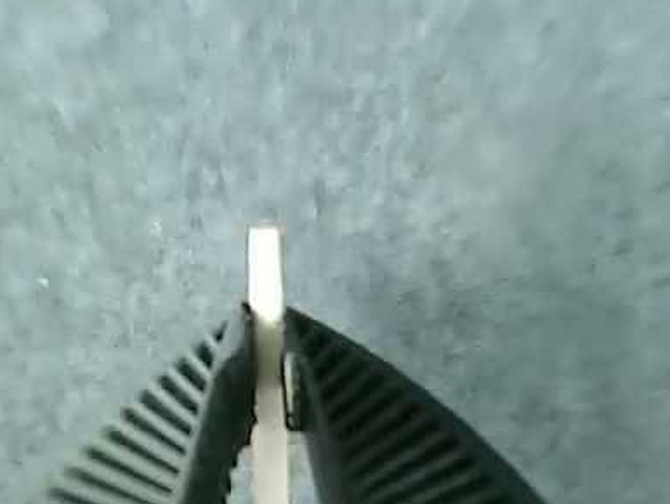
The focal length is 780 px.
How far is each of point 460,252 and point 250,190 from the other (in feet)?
0.183

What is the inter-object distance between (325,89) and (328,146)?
14mm

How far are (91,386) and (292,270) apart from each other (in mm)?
57

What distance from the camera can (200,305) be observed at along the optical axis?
19.5 cm

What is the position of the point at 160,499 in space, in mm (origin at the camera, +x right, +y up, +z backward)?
(-20, -28, -89)

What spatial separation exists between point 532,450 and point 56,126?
0.481ft

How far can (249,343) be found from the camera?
0.396ft

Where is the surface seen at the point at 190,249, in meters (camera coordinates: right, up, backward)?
(-0.036, 0.001, -0.192)

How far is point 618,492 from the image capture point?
21.6cm

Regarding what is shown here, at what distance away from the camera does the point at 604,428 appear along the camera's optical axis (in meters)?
0.212

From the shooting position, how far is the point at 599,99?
198mm

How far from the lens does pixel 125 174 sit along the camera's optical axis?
188mm

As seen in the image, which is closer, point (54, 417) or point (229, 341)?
point (229, 341)

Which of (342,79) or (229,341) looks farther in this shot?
(342,79)

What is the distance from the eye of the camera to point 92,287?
0.627ft

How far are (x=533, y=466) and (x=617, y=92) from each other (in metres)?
0.100

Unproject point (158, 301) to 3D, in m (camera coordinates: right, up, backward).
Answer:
(-0.043, -0.012, -0.193)

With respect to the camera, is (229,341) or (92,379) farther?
(92,379)

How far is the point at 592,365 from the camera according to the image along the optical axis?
0.209 m

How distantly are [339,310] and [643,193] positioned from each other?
85 millimetres

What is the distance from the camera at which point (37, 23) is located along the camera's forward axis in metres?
0.180
